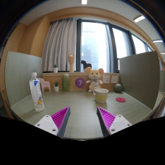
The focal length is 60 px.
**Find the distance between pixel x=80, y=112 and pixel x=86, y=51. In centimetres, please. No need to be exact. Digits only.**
127

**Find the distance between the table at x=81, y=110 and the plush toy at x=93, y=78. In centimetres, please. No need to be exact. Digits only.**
38

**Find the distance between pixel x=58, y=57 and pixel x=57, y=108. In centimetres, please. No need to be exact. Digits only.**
85

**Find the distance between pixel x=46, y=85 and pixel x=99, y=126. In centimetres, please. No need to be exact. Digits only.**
64

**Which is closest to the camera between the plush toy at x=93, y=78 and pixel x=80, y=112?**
pixel x=80, y=112

